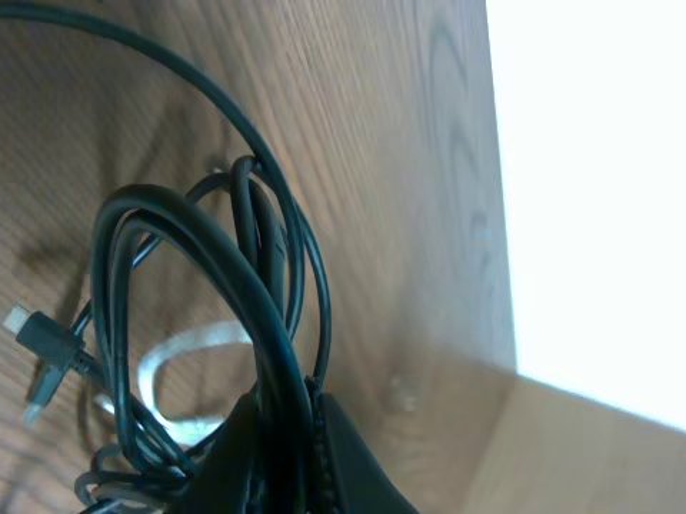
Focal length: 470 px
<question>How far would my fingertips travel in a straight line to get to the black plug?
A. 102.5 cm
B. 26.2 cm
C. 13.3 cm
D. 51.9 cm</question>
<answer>C</answer>
